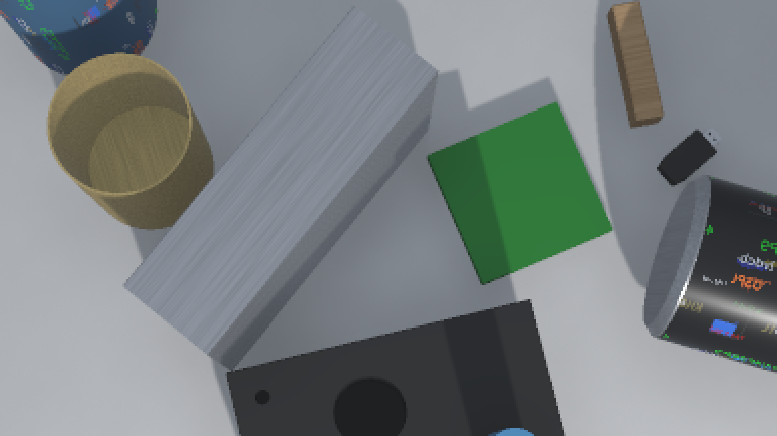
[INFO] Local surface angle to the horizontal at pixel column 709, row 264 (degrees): 12
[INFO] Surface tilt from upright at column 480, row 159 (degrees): 90
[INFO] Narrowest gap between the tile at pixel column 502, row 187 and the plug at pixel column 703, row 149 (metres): 0.032
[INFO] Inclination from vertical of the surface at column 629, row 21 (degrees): 89
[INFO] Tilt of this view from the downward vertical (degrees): 11
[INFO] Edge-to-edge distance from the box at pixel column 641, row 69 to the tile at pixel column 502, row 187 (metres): 0.029
